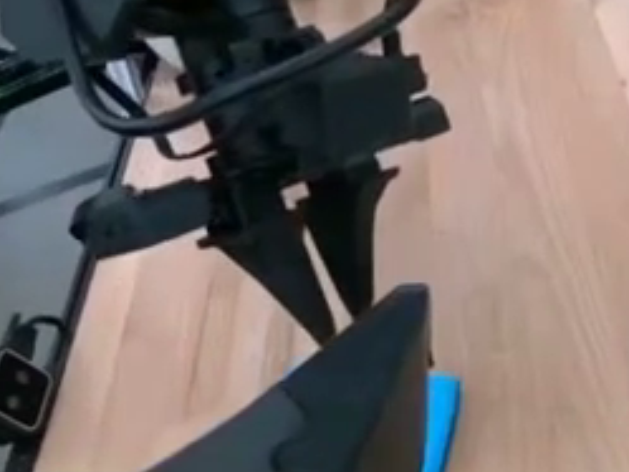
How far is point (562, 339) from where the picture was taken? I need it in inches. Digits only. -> 16.4
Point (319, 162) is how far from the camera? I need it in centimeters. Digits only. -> 35.1
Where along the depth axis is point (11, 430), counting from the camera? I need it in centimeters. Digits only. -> 55.7
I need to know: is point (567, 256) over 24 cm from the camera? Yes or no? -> Yes
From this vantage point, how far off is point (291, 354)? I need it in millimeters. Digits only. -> 507
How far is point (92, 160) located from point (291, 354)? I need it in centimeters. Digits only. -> 219.6
